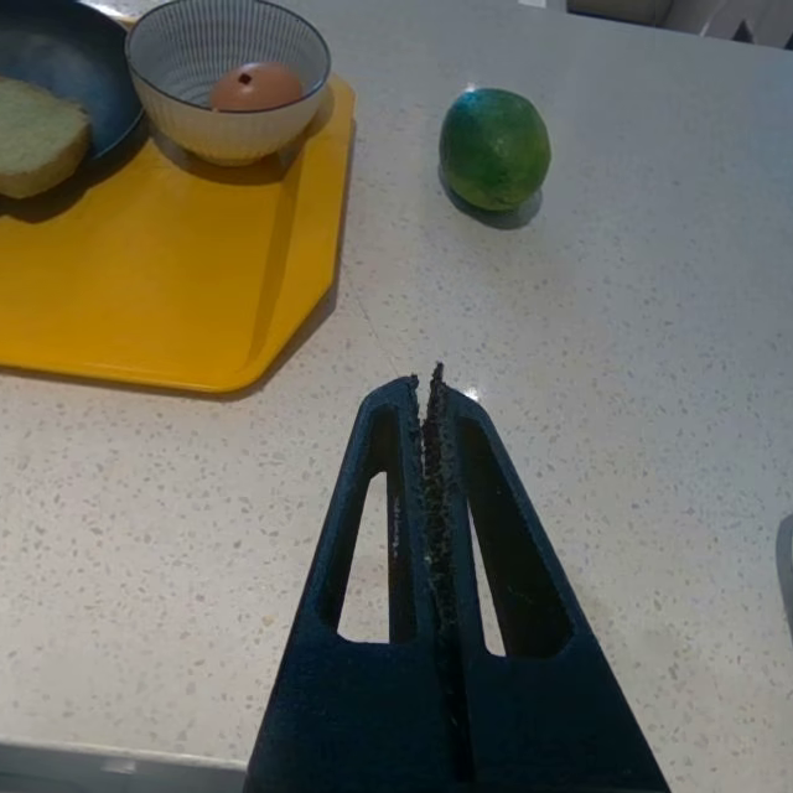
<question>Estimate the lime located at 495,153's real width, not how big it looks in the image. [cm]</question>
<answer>roughly 6.3 centimeters</answer>
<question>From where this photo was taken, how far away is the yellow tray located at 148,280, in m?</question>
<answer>roughly 0.441 meters</answer>
